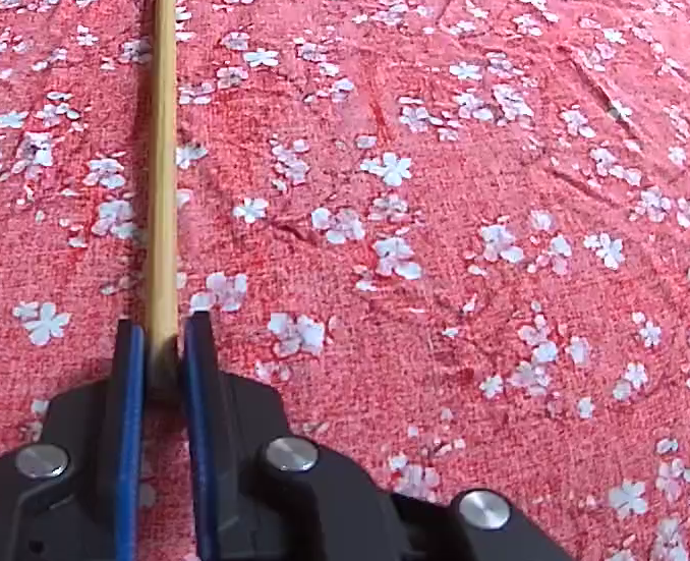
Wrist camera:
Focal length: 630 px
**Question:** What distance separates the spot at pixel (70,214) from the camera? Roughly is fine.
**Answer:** 6 inches

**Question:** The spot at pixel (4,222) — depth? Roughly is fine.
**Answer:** 5 inches

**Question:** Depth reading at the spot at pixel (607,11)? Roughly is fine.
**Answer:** 9 inches

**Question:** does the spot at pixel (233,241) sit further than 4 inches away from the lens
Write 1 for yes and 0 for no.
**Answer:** 1

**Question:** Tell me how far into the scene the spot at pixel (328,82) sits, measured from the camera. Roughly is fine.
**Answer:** 7 inches

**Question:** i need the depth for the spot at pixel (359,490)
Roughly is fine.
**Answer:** 3 inches

